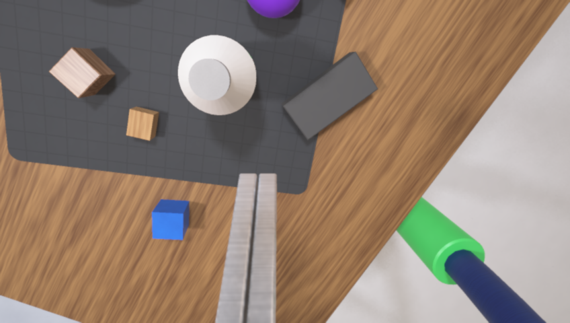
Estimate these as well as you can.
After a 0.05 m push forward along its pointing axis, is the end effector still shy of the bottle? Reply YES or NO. YES
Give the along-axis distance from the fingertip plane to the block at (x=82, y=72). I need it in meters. 0.229 m forward.
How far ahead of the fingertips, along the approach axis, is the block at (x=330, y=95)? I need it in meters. Looks like 0.250 m.
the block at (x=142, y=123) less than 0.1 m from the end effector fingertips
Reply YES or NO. NO
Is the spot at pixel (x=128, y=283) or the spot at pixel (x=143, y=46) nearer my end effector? The spot at pixel (x=143, y=46) — that one's closer.
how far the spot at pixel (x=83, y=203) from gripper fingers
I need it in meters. 0.399 m away.
